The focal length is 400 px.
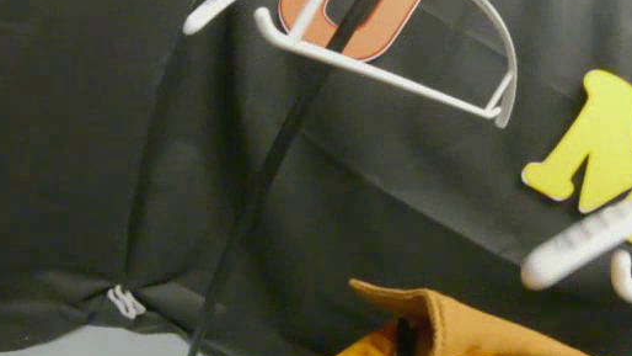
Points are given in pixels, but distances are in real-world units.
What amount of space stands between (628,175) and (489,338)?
68.7 cm

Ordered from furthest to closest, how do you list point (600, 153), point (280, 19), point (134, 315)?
point (134, 315)
point (280, 19)
point (600, 153)

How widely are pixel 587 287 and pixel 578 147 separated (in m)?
0.319

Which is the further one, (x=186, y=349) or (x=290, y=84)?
(x=186, y=349)

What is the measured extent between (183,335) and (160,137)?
65.5cm

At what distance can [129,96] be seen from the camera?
77.6 cm

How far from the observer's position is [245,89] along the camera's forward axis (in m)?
0.789

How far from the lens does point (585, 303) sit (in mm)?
617

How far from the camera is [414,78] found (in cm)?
67.3

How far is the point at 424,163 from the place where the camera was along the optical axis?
680mm

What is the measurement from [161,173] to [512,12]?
0.852 meters

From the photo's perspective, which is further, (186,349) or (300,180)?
(186,349)

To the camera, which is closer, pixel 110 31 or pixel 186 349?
pixel 110 31

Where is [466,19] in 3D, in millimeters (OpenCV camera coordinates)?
(256, -324, 610)

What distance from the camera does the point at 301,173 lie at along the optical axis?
77.4 cm

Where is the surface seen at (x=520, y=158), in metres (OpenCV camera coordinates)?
(0.359, -0.037, 0.625)

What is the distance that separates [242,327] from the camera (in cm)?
96.8

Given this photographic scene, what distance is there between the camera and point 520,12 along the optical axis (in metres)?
0.573

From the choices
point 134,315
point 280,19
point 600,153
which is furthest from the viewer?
point 134,315

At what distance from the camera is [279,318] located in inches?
36.07

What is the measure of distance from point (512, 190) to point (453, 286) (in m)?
0.246

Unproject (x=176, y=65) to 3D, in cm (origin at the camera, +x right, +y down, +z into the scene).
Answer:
(-33.5, -27.7, 83.7)

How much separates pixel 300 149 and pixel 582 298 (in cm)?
65.9
